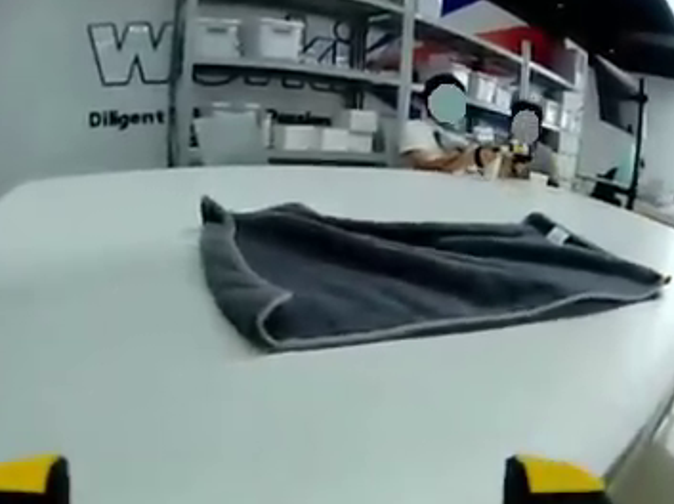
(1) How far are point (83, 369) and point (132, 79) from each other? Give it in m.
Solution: 2.75 m
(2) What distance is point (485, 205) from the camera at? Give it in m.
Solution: 0.97 m
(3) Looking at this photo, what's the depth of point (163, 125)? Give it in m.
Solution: 2.55 m
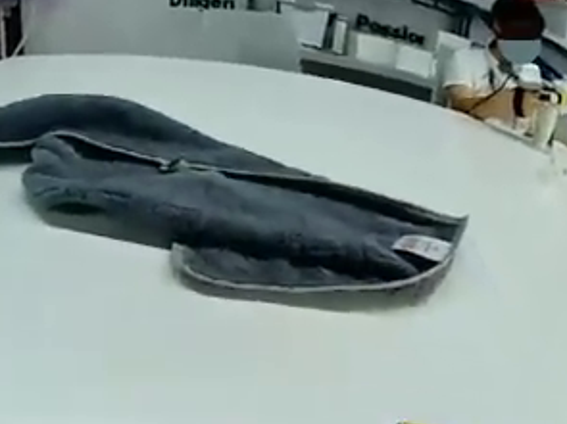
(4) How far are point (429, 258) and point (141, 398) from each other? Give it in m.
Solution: 0.27 m
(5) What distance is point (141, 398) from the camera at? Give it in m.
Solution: 0.20 m
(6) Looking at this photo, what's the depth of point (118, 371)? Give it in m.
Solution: 0.21 m
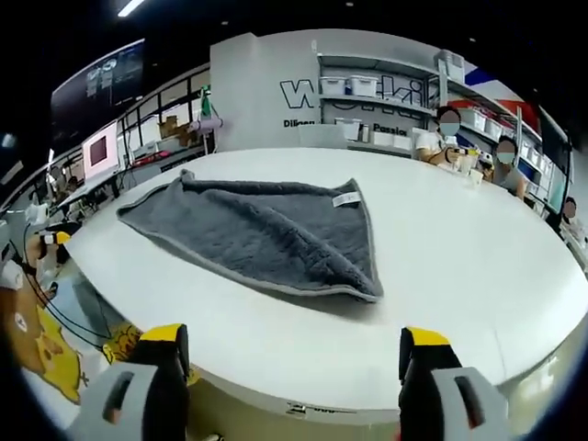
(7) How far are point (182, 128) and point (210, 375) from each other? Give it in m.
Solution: 3.28 m
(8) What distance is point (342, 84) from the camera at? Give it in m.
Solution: 1.68 m
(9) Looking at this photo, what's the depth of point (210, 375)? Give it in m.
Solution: 0.12 m
